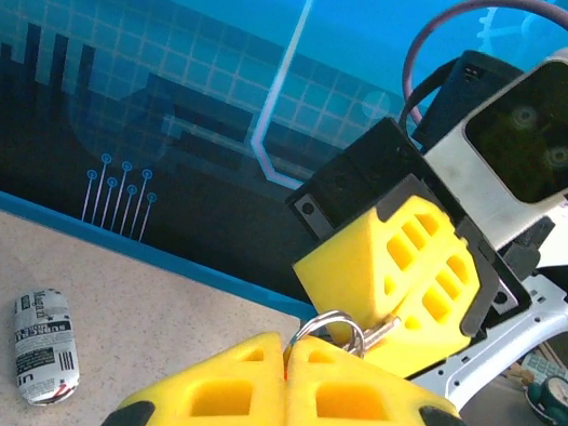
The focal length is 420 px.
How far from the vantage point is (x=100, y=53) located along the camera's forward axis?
2.085ft

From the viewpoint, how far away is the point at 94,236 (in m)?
0.747

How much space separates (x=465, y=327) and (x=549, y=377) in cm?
81.8

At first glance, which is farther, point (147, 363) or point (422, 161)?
point (147, 363)

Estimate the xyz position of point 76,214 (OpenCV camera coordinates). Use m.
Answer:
(-0.380, 0.003, 0.760)

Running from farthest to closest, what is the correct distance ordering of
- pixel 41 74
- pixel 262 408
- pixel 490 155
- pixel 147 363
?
1. pixel 41 74
2. pixel 147 363
3. pixel 490 155
4. pixel 262 408

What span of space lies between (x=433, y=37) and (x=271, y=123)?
26.8cm

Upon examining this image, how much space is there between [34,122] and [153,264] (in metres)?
0.311

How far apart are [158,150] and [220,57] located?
7.36 inches

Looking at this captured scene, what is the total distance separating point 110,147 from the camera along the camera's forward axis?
70.1 centimetres

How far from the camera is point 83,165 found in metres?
0.718

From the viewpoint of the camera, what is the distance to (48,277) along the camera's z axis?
60.6cm

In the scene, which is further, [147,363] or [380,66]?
[380,66]

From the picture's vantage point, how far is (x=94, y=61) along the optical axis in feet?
2.105

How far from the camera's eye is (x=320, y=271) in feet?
0.431

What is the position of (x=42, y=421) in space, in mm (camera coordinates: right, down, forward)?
(-254, 218, 438)

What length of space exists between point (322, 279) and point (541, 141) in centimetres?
9.4

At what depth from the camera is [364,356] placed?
11.1 centimetres

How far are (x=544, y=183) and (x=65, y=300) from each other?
55.4 centimetres

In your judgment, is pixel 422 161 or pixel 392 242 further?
pixel 422 161

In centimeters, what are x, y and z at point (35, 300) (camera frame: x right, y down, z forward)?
(-31.2, 10.9, 52.0)

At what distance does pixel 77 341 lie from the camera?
53.5cm

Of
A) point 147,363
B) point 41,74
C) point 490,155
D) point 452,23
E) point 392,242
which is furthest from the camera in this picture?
point 41,74
